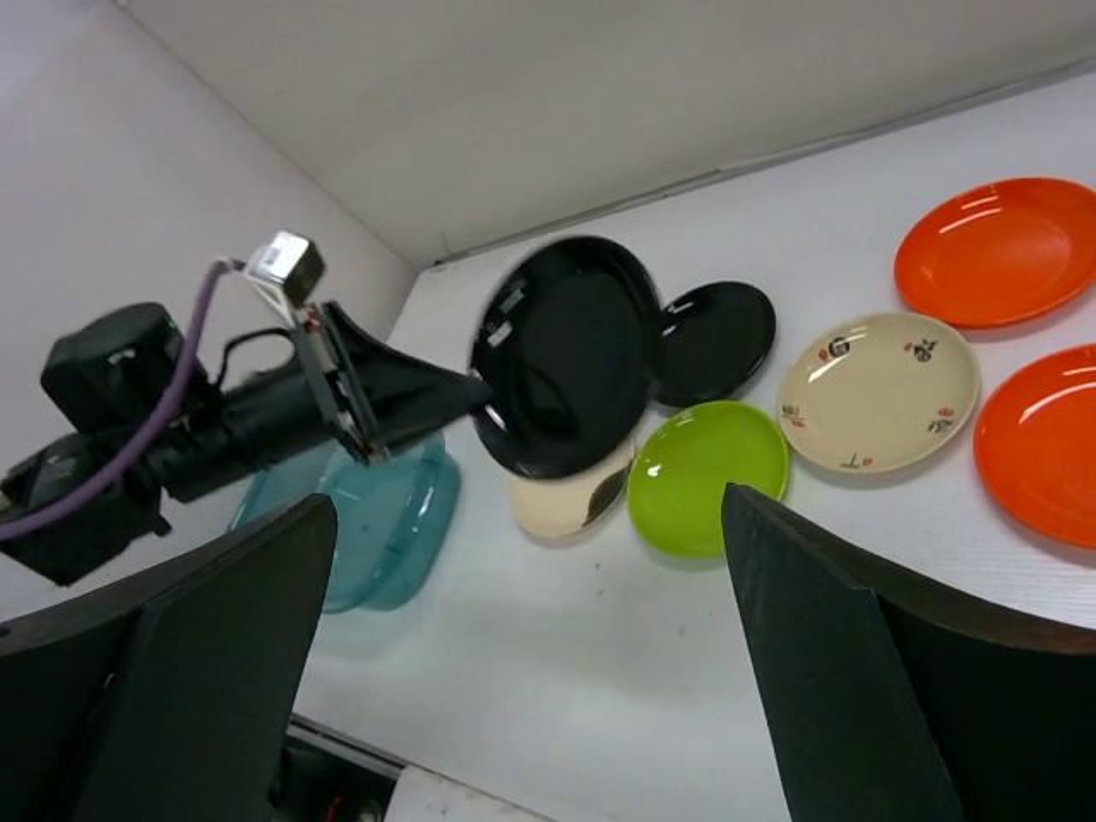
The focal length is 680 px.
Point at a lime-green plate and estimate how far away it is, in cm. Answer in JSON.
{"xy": [716, 444], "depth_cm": 60.6}
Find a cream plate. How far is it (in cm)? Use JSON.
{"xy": [881, 389], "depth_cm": 54.6}
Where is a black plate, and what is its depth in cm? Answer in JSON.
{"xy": [569, 343], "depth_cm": 40.5}
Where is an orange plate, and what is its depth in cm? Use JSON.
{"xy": [1006, 249], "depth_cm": 54.0}
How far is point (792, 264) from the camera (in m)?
0.675
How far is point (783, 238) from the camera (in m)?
0.701
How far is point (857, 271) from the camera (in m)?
0.624
